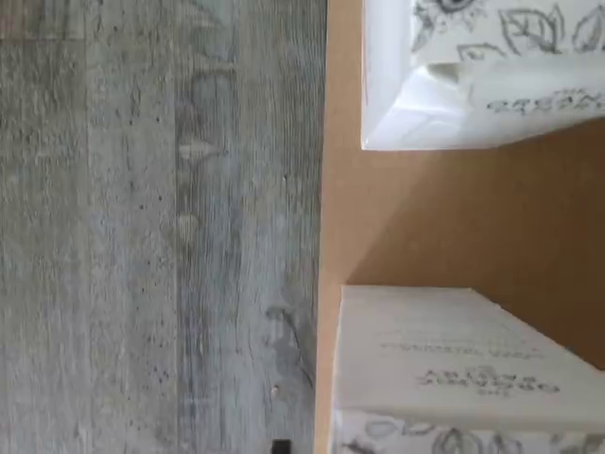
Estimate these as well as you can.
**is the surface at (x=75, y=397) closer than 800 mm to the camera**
yes

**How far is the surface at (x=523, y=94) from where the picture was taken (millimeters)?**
about 113 mm

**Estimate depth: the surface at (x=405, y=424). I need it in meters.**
about 0.105 m

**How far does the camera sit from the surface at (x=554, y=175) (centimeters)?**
about 27.9 cm

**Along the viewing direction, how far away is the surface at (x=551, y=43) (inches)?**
about 3.9 in

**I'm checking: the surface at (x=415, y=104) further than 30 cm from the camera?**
no

